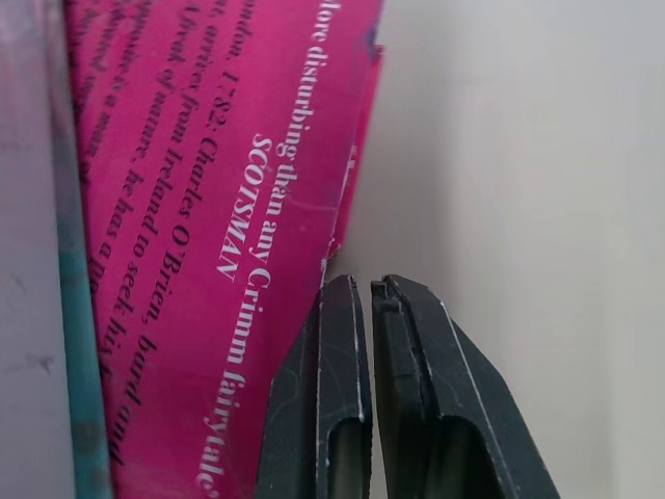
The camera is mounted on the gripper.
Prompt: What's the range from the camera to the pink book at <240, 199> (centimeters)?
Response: 10 centimeters

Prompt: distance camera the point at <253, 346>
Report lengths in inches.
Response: 4 inches

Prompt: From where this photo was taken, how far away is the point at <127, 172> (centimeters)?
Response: 10 centimeters

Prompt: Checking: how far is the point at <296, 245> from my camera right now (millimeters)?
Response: 95 millimeters

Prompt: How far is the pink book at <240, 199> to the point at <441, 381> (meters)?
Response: 0.06 meters

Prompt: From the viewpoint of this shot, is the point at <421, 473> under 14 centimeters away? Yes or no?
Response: yes

